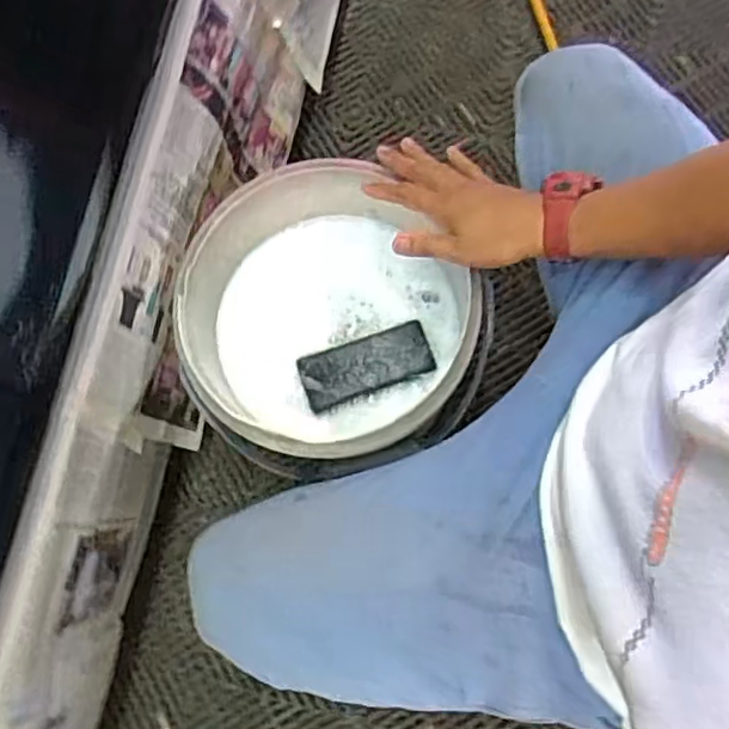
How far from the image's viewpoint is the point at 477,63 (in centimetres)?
111.3

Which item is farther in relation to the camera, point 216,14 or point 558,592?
point 216,14

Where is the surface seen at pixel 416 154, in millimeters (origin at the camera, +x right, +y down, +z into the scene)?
(51, -206, 725)

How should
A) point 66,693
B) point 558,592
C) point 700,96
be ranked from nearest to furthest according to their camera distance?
point 558,592, point 66,693, point 700,96

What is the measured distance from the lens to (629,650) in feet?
1.127

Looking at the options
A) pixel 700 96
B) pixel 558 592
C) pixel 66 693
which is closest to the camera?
pixel 558 592

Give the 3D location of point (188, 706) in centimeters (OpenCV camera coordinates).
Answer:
(-22.1, 43.0, 92.7)

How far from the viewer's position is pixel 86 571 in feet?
2.417

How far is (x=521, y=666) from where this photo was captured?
1.884ft

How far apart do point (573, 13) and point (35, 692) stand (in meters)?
1.114

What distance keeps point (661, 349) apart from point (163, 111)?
503mm

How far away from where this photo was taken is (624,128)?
27.31 inches

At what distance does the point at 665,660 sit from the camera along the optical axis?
12.12 inches

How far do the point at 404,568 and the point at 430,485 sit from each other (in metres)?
0.079

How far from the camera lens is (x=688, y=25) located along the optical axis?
1.084m

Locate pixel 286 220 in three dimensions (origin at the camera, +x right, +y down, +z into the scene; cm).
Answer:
(-8.9, -16.4, 84.0)

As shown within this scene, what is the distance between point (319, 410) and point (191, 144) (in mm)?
304

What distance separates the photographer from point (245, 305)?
2.723 ft

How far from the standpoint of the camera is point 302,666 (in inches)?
24.34

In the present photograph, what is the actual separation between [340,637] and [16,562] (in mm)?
289

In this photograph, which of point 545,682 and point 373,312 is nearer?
point 545,682

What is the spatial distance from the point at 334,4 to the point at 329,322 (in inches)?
22.64

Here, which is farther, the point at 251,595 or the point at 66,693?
the point at 66,693
